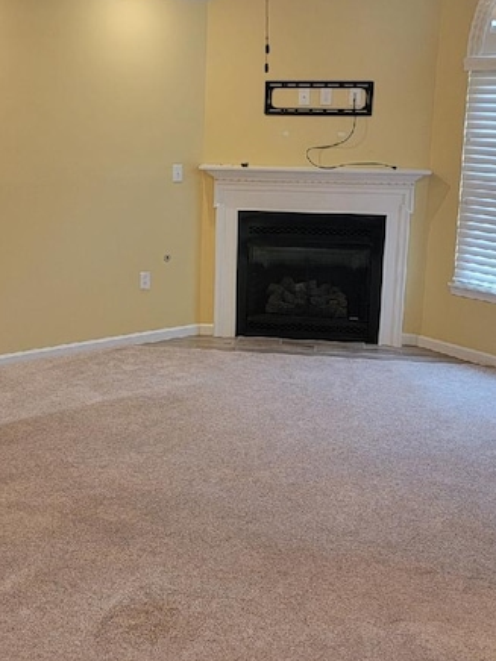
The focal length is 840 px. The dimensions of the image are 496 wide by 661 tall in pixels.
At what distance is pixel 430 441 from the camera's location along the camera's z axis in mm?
4245

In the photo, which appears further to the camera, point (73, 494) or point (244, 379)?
point (244, 379)

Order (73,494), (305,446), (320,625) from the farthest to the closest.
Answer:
(305,446)
(73,494)
(320,625)

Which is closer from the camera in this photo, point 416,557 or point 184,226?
point 416,557

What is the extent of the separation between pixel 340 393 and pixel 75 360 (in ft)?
5.57

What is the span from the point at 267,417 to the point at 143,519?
1281 millimetres

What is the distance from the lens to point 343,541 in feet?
10.7

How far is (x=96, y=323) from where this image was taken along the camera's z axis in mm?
5553

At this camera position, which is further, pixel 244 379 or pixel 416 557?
pixel 244 379

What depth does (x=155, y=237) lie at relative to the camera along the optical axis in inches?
224

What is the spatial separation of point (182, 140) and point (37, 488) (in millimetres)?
2907

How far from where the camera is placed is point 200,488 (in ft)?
11.8

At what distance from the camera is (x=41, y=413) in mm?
4393

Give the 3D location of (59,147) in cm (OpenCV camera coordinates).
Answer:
(-116, -113, 507)

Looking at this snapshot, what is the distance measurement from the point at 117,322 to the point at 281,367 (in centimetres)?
117

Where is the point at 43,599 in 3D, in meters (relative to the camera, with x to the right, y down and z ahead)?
(-0.67, 0.87, 2.78)

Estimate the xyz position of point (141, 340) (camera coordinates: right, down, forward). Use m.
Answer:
(-0.73, 0.06, 5.80)

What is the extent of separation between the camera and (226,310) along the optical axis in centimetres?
598

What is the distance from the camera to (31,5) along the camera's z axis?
186 inches

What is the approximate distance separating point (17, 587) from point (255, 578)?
0.80 m

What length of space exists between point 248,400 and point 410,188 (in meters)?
1.92

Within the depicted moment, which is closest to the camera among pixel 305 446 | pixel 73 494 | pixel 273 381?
pixel 73 494

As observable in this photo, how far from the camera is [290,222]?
5.78m
